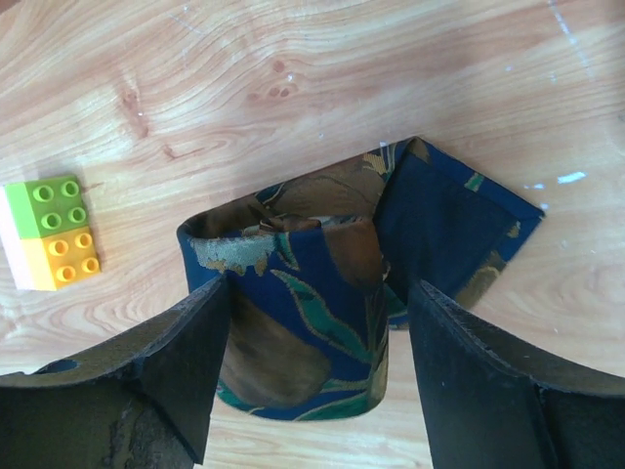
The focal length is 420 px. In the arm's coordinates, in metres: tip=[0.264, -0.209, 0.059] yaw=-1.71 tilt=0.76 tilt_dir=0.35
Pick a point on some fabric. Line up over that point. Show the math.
Fabric: at (319, 244)
Where the gripper would land: (319, 287)
Offset right in the image ≈ 0.007 m
Offset up in the image ≈ 0.020 m
Image right, in the arm's axes = (cos(yaw), sin(yaw)) = (cos(-1.71), sin(-1.71)) = (-0.139, -0.990)
Image up, in the arm's axes = (-sin(yaw), cos(yaw)) = (0.990, -0.139)
Move = offset right × image right + offset up × image up = 0.007 × (-0.139, -0.990) + 0.020 × (0.990, -0.139) = (0.019, -0.010) m
New position = tip + move = (0.264, -0.209) + (0.019, -0.010) = (0.283, -0.219) m
Length of the move = √(0.019² + (-0.010)²) = 0.021 m
Lined up to begin with (within 0.02 m)? 0.021 ≥ 0.02, so no
